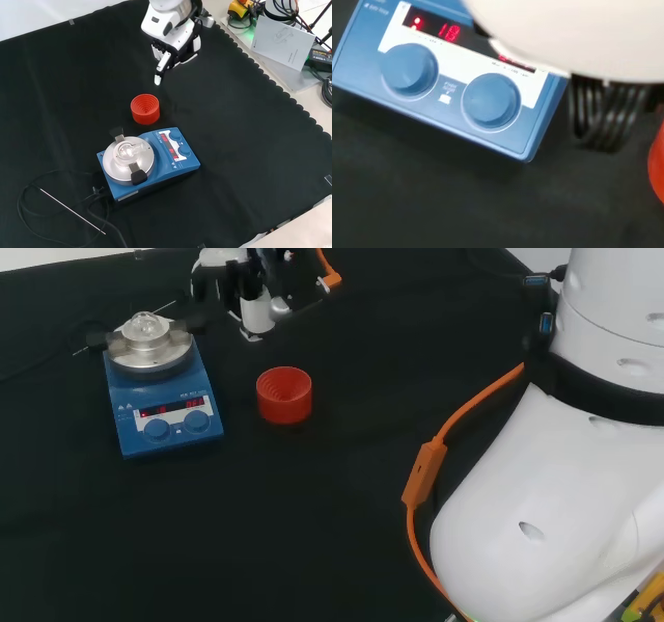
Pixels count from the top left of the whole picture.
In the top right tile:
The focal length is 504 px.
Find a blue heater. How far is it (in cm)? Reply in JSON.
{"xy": [457, 79], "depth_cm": 34.8}
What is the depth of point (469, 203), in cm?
34.4
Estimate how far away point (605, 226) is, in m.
0.34
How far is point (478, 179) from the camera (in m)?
0.35
